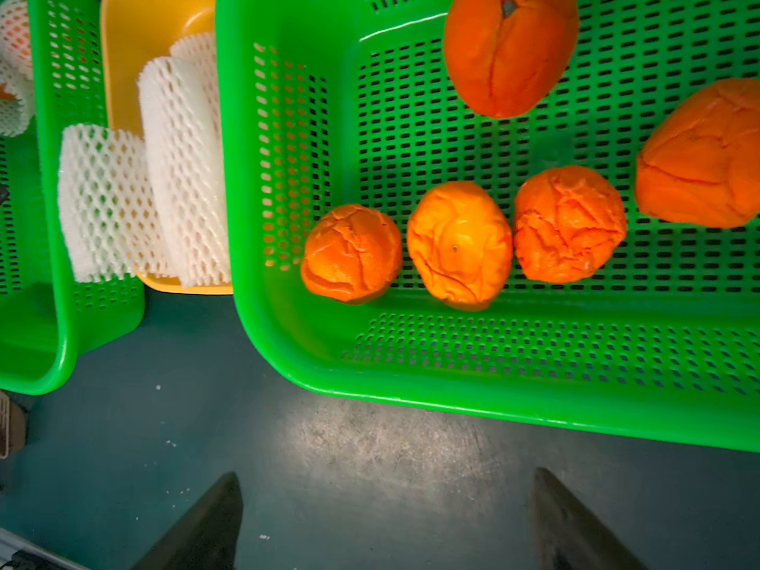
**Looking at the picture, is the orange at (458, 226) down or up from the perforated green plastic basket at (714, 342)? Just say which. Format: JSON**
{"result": "up"}

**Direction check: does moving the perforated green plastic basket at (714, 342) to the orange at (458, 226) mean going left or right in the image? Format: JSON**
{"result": "left"}

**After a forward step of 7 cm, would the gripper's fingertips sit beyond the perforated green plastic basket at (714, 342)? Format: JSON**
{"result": false}

